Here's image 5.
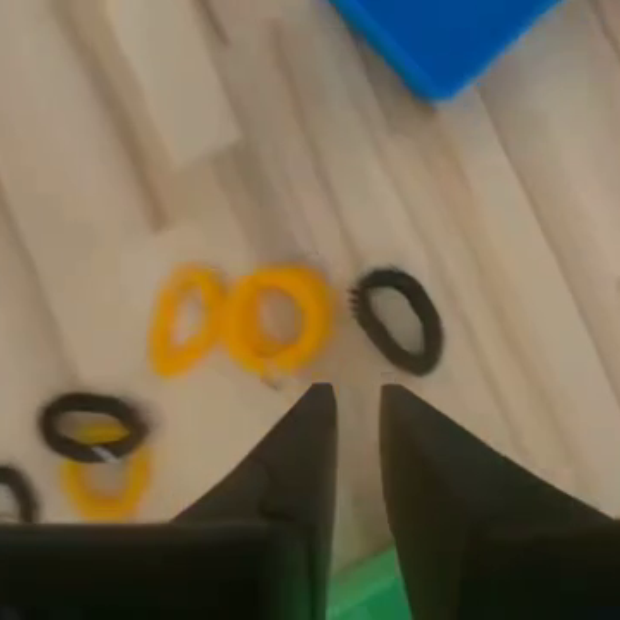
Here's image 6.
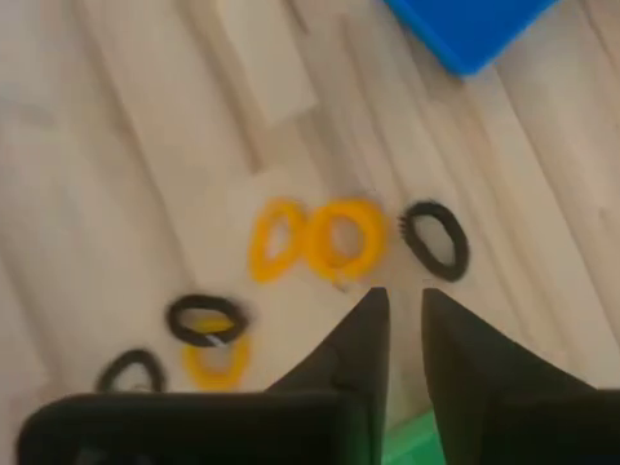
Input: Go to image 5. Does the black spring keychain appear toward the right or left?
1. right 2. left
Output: 1.
